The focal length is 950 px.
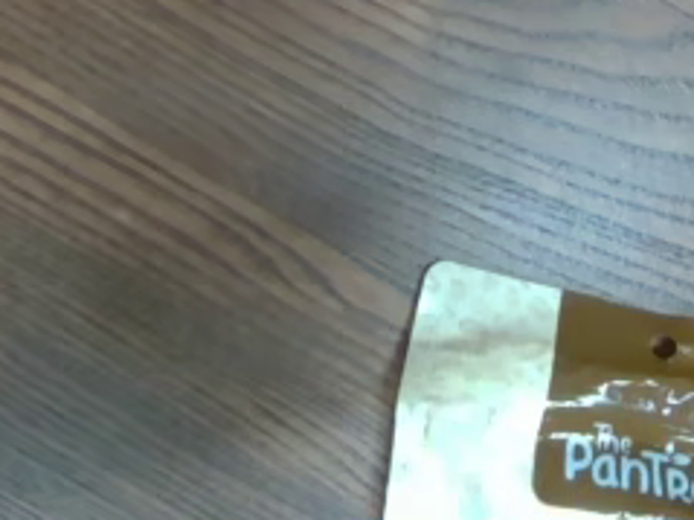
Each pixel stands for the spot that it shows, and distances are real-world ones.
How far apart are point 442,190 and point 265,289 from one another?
0.065 m

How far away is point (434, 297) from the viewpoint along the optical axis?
0.304 metres

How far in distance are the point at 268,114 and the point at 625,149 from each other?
11.6 centimetres

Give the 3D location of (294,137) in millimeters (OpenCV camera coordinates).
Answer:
(-17, -39, 301)

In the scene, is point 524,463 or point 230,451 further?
point 230,451

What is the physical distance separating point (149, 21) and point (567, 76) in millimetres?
136

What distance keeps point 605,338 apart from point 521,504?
2.25 inches

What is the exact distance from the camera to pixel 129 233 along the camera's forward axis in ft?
0.991

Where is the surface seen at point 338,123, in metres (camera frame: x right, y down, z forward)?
(-0.003, -0.044, 0.301)

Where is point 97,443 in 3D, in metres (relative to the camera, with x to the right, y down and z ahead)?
(-0.080, 0.058, 0.309)

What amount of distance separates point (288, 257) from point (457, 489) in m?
0.088

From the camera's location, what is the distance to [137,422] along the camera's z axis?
0.308 meters

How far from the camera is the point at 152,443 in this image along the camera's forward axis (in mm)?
309

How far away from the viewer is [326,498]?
12.29 inches

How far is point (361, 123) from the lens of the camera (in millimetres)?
301

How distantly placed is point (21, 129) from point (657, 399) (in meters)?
0.216

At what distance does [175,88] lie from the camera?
29.8cm

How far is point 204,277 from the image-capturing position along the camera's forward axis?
30.4cm

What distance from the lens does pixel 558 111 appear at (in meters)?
0.302
